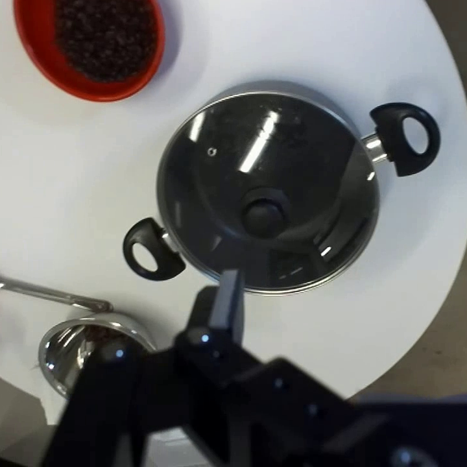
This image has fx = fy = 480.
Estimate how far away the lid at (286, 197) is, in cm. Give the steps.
Real size ≈ 24.3 cm
Opposite edges: (165, 154), (372, 228)
Size in the image = √((372 - 165)² + (228 - 154)²) = 220 px
Depth = focal length · real size / size in the image = 480 · 24.3 / 220 = 53.0 cm
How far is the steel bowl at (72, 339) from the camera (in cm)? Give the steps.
Real size ≈ 17.2 cm
Opposite edges: (42, 372), (136, 321)
Size in the image = √((136 - 42)² + (372 - 321)²) = 107 px
Depth = focal length · real size / size in the image = 480 · 17.2 / 107 = 77.2 cm
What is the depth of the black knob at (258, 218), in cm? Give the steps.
Real size ≈ 4.7 cm
Opposite edges: (242, 218), (285, 218)
Size in the image = 285 - 242 = 43 px
Depth = focal length · real size / size in the image = 480 · 4.7 / 43 = 52.5 cm
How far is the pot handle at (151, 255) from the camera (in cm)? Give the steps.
Real size ≈ 7.7 cm
Opposite edges: (132, 226), (166, 279)
Size in the image = √((166 - 132)² + (279 - 226)²) = 63 px
Depth = focal length · real size / size in the image = 480 · 7.7 / 63 = 58.7 cm
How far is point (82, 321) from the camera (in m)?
0.686
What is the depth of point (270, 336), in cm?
76.7
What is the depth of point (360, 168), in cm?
50.8
